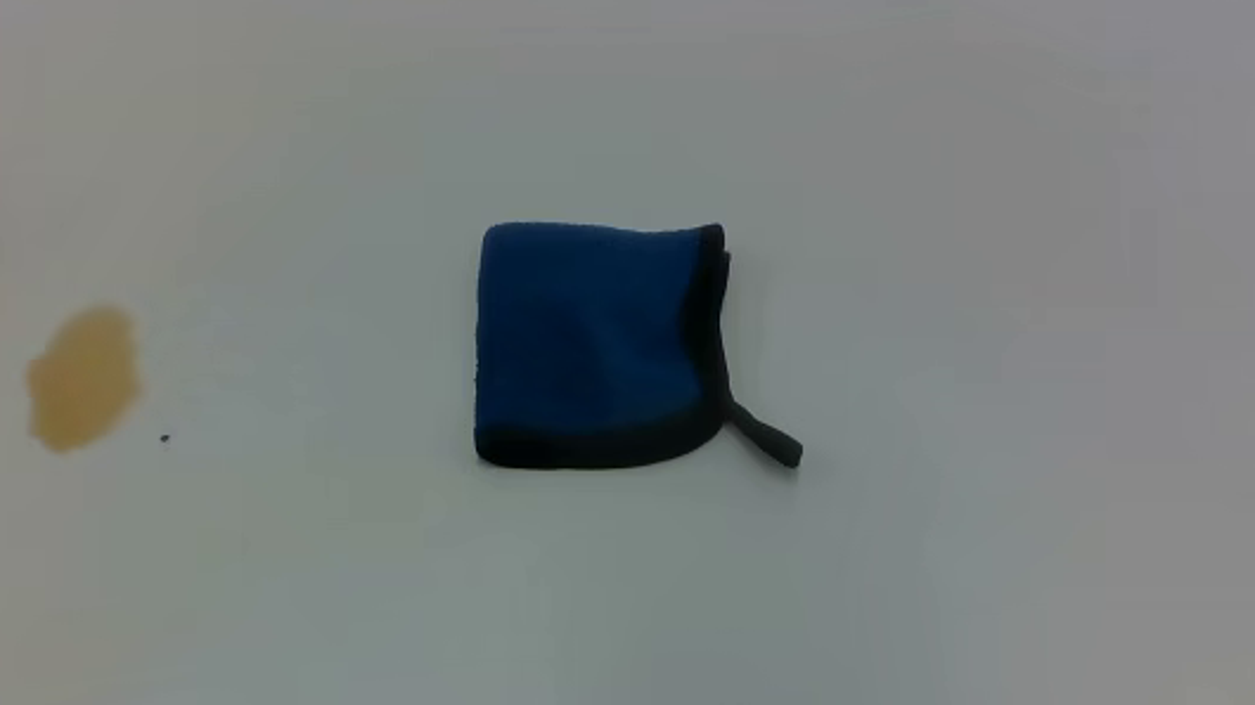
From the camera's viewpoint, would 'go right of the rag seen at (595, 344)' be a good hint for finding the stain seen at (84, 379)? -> no
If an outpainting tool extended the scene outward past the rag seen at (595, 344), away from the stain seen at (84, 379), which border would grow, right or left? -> right
